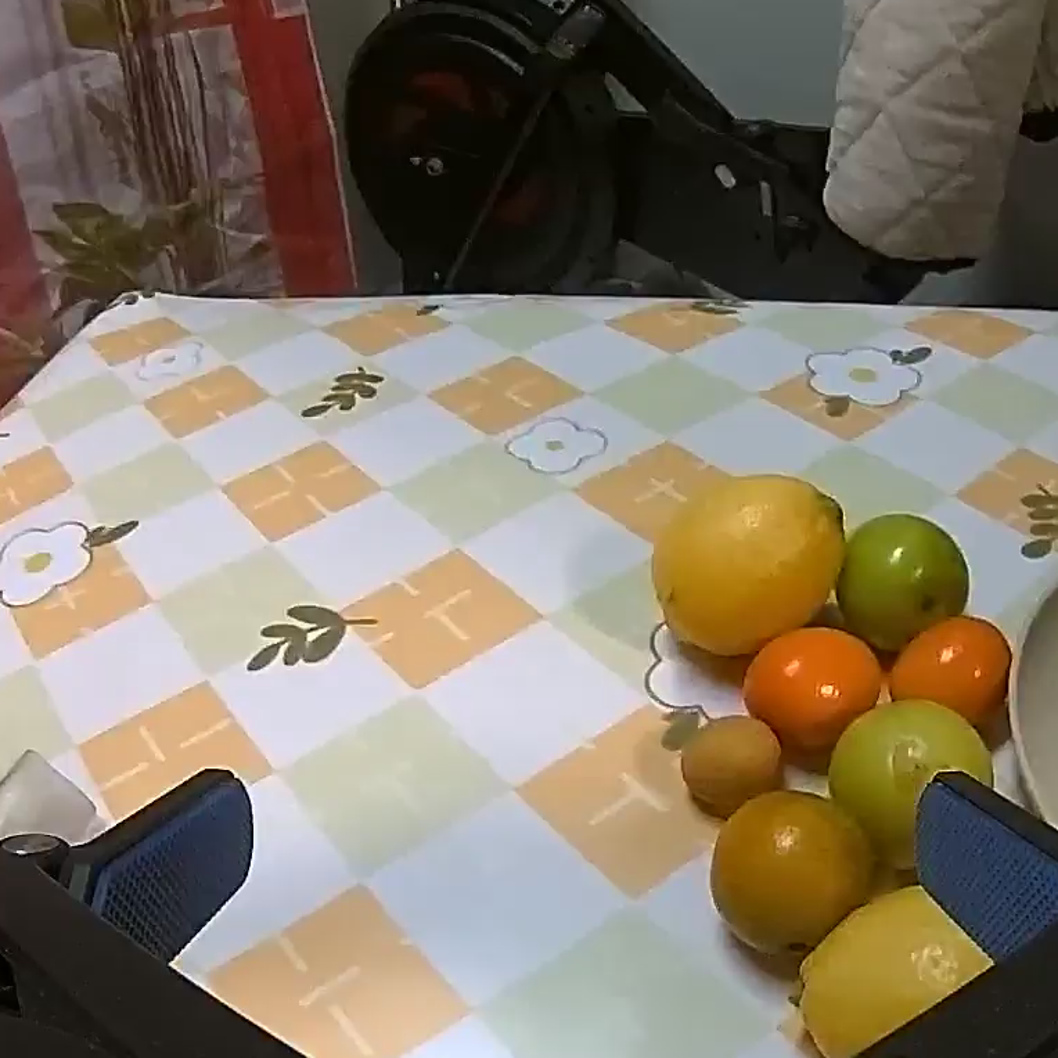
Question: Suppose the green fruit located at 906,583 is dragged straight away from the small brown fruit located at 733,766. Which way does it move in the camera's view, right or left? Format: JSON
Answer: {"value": "right"}

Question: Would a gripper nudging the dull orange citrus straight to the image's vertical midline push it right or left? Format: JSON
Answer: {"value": "left"}

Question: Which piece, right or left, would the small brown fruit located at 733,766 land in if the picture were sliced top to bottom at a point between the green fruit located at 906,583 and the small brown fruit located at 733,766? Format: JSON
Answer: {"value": "left"}

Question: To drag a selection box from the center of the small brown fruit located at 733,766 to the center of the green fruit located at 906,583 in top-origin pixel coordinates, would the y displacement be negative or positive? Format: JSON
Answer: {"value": "negative"}

